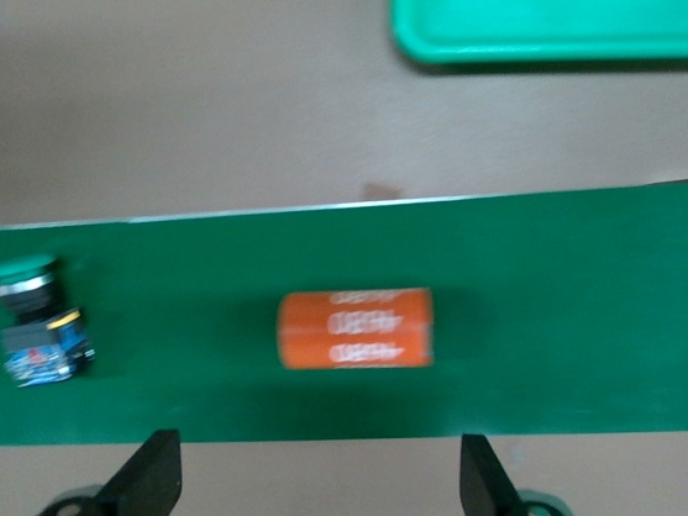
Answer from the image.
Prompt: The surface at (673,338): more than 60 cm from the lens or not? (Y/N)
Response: N

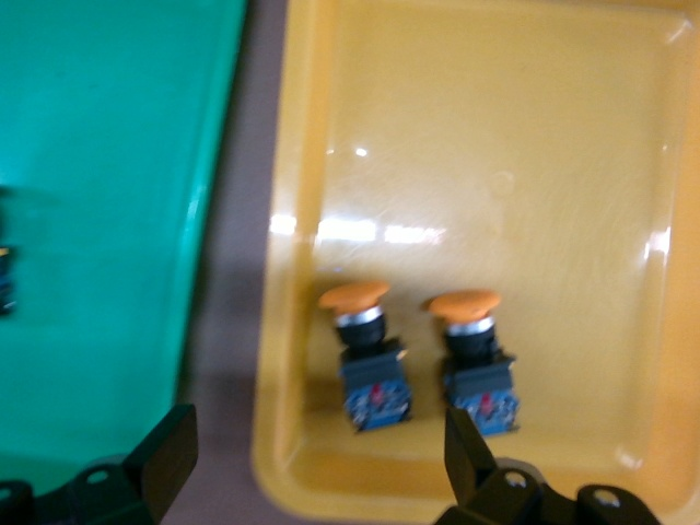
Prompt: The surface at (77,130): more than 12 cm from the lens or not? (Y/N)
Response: Y

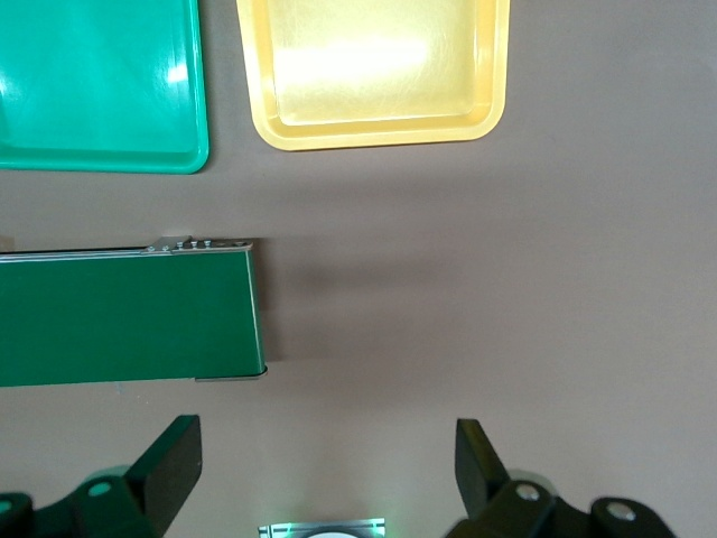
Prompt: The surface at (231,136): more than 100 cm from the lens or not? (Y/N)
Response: N

